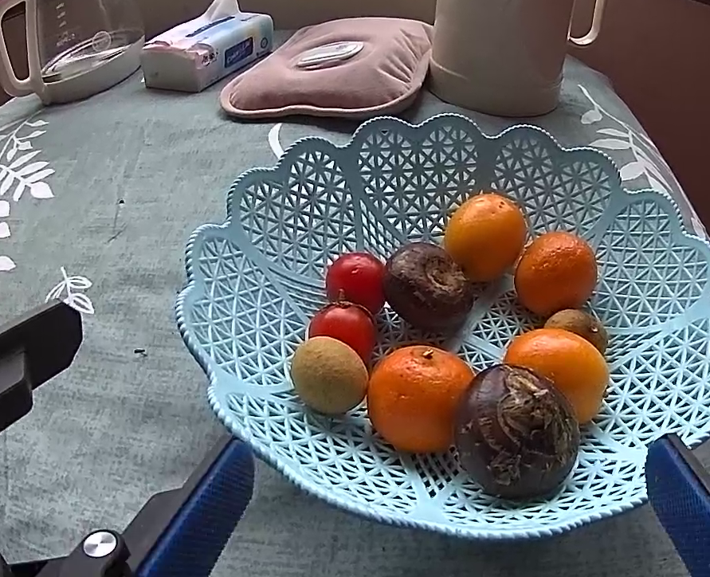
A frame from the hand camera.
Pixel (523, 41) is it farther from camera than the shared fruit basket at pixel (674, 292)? yes
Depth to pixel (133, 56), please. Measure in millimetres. 519 millimetres or so.
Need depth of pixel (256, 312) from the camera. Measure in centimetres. It's about 19.8 centimetres away.
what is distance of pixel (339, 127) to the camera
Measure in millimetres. Looks like 357 millimetres.
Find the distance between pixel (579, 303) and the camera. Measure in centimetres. I'd say 20.0 centimetres.
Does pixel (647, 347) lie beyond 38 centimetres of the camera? no
